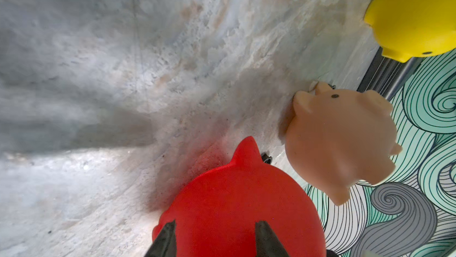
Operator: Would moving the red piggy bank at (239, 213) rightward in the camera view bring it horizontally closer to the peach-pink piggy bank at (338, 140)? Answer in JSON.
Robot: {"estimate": "yes"}
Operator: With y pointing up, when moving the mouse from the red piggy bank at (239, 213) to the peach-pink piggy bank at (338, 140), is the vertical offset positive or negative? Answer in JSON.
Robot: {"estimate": "positive"}
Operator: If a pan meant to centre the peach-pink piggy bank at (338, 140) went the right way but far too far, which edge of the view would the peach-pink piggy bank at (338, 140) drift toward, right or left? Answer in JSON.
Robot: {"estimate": "left"}
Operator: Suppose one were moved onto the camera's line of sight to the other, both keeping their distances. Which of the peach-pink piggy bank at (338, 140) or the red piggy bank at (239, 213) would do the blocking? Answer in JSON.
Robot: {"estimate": "the red piggy bank"}
